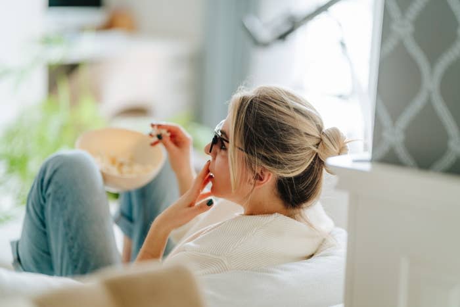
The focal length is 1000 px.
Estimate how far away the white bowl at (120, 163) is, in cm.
239.3
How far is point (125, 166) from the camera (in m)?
2.326
